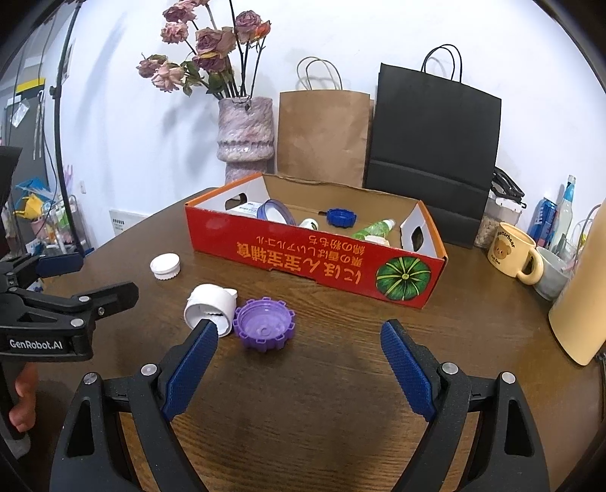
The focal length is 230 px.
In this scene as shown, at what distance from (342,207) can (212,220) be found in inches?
10.15

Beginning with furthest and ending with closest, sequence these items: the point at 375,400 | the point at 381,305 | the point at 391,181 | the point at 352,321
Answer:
the point at 391,181 → the point at 381,305 → the point at 352,321 → the point at 375,400

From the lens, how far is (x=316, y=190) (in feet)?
1.446

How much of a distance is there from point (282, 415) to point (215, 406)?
5.0cm

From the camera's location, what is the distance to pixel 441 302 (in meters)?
0.249

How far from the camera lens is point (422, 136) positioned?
335 millimetres

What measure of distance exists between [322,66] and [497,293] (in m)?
0.572

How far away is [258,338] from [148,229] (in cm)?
34.2

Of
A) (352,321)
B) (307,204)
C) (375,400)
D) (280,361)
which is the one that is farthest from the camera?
(307,204)

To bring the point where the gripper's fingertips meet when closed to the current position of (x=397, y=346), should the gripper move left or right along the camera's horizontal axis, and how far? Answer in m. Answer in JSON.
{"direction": "right", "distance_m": 0.042}

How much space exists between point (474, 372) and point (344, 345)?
14.1cm

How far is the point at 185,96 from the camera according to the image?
51.8cm

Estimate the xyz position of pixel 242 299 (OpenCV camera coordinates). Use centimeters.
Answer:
(-6.1, 4.6, 24.0)

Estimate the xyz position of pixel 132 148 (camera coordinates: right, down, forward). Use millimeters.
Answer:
(-654, -423, 665)

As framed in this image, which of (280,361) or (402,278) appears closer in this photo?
(280,361)

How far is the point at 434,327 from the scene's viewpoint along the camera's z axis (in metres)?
0.215

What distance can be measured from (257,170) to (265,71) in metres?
0.270

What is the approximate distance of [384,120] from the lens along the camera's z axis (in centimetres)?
34.4

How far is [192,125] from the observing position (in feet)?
1.839

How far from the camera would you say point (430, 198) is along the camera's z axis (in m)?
0.378

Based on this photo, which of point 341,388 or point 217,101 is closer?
point 341,388

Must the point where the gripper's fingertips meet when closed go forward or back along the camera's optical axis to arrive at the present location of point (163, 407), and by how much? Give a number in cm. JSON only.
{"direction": "back", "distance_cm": 7.7}

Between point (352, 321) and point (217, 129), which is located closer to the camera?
point (352, 321)

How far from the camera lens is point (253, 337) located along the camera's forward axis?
17.8 cm

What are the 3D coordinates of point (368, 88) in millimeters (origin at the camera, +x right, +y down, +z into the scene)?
(153, -372, 400)

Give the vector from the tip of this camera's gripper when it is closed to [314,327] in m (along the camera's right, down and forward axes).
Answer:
(0.014, 0.031, 0.086)

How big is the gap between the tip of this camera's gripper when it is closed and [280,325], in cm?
6.7
